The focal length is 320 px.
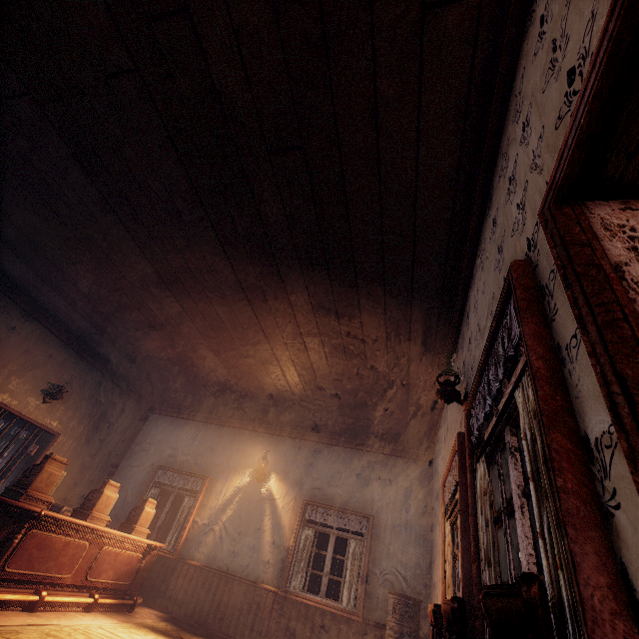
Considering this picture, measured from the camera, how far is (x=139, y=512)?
5.93 meters

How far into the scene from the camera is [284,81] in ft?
8.21

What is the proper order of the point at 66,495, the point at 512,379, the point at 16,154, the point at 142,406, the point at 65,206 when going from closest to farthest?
the point at 512,379
the point at 16,154
the point at 65,206
the point at 66,495
the point at 142,406

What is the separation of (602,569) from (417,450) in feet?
23.4

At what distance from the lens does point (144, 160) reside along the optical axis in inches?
131

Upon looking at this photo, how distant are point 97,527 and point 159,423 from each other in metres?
4.60

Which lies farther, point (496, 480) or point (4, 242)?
point (4, 242)

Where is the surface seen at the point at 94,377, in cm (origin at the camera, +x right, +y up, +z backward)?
(-543, -141, -771)

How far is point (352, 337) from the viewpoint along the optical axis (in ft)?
15.6

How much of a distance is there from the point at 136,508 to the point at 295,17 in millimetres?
7514

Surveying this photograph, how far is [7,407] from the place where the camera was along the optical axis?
6.03m

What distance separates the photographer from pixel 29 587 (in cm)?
406

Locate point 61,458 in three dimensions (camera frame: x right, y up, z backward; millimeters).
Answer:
(-3648, -1969, -4516)

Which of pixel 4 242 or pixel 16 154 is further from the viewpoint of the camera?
pixel 4 242

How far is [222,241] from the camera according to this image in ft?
12.8

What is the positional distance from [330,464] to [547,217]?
748 centimetres

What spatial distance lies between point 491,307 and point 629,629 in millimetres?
1836

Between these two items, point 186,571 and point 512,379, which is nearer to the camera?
point 512,379

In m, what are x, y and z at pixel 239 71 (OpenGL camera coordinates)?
(-0.63, 1.96, -2.52)

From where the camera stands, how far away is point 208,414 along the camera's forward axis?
29.3 feet

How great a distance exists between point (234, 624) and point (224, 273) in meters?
6.48

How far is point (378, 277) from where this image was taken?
3756 mm

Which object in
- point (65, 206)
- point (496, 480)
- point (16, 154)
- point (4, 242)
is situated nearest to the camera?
point (496, 480)
